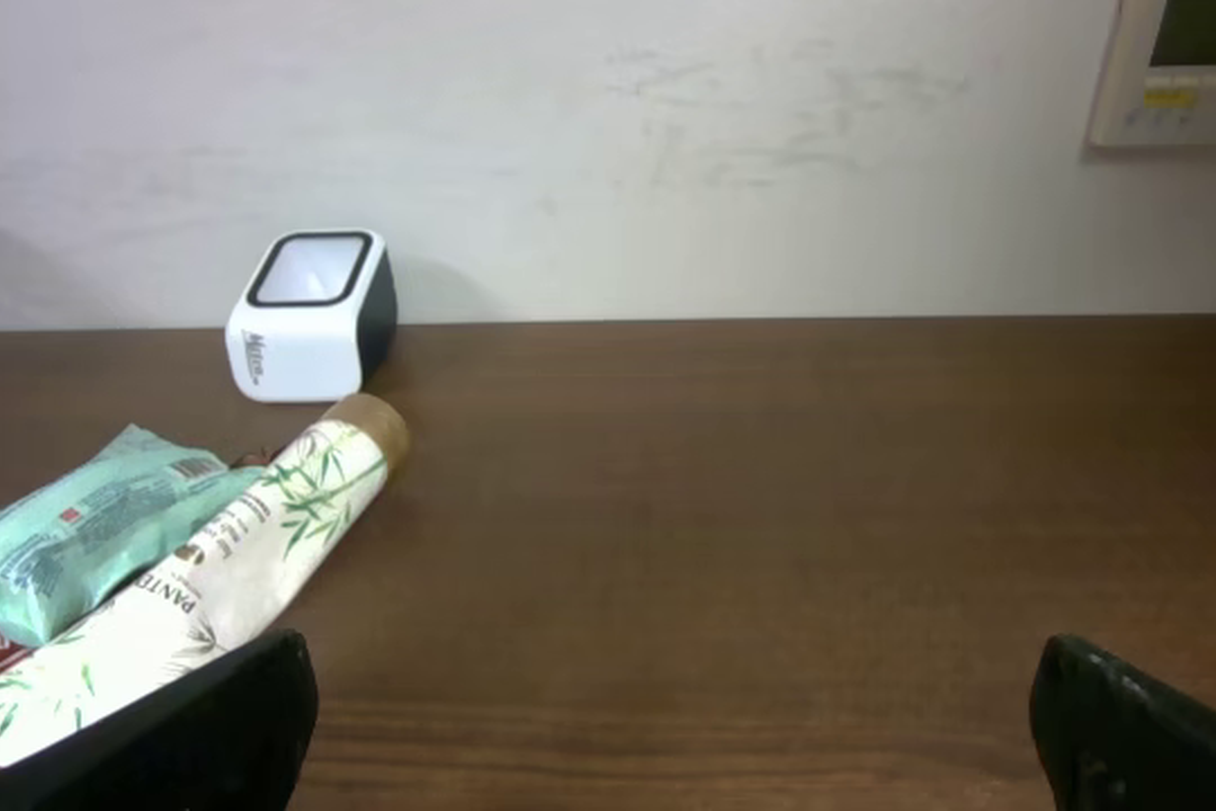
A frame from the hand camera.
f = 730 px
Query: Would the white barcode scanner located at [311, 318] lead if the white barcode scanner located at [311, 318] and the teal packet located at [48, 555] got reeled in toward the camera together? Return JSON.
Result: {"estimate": "no"}
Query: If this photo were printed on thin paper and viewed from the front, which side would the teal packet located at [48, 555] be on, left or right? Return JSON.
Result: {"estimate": "left"}
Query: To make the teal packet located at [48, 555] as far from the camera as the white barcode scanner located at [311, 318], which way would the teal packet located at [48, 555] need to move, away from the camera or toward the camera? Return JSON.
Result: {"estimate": "away from the camera"}
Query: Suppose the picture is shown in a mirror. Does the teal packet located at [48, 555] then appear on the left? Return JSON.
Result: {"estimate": "no"}
